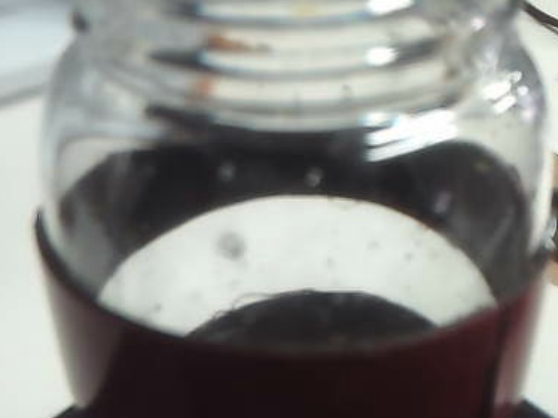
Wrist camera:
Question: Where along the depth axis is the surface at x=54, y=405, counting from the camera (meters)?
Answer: The depth is 0.204 m.

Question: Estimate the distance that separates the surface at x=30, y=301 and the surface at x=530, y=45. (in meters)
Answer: Somewhere around 0.322 m.

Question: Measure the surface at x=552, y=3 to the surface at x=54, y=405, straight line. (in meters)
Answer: Close to 0.412 m.

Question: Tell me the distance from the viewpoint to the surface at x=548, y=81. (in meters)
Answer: I'd say 0.376 m.

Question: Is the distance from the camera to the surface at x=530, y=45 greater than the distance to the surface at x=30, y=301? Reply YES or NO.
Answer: YES.

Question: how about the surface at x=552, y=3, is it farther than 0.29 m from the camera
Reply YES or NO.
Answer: YES.

